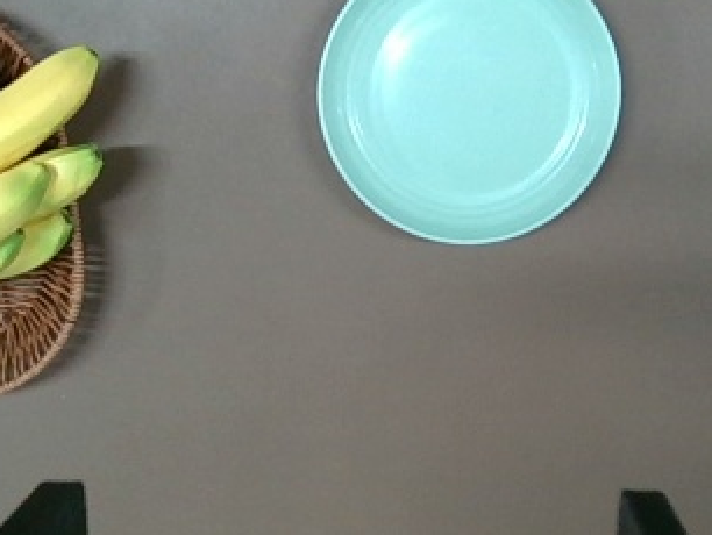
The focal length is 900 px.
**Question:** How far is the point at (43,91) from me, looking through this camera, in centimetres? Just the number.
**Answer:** 56.2

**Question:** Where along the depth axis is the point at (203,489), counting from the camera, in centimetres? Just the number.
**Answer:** 69.4

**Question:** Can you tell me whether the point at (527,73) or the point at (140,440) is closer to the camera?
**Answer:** point at (527,73)

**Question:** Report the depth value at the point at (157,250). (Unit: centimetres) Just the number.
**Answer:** 65.3

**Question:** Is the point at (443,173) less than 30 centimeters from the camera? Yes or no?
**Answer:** No.

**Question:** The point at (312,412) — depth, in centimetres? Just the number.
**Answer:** 67.2

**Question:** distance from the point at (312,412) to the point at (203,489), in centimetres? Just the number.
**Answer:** 10.4

